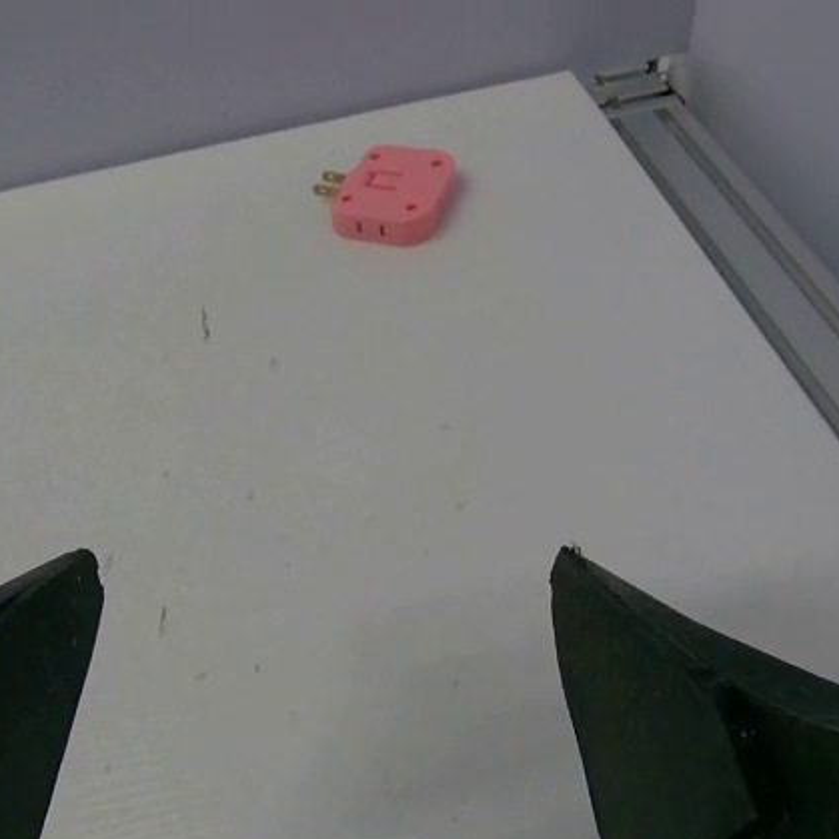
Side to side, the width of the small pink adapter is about 7.5 cm.
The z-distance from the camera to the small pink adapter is 41.2 cm.
